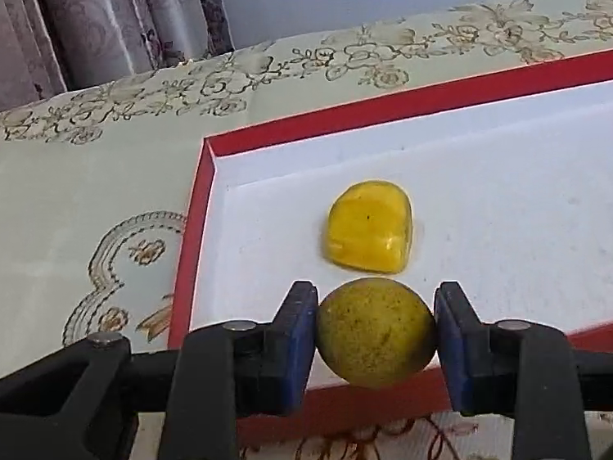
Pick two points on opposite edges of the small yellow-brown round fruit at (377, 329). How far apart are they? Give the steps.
Real size ≈ 2.6 cm
Edges: (324, 360), (424, 302)
Size in the image = sqrt((424 - 324)^2 + (360 - 302)^2) = 116 px
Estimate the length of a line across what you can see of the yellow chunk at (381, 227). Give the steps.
Real size ≈ 4.0 cm
Edges: (327, 218), (411, 232)
Size in the image = sqrt((411 - 327)^2 + (232 - 218)^2) = 85 px
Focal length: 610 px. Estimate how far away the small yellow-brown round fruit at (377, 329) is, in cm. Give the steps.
Depth = focal length * real size / size in the image = 610 * 2.6 / 116 = 13.7 cm
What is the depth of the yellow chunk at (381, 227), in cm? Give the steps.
Depth = focal length * real size / size in the image = 610 * 4.0 / 85 = 28.7 cm
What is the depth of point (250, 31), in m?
1.29
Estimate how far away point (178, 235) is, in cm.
32.6
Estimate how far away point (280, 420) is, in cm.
19.6
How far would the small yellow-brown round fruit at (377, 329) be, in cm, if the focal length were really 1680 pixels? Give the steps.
Depth = focal length * real size / size in the image = 1680 * 2.6 / 116 = 37.7 cm
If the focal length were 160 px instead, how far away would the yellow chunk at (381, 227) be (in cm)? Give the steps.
Depth = focal length * real size / size in the image = 160 * 4.0 / 85 = 7.5 cm
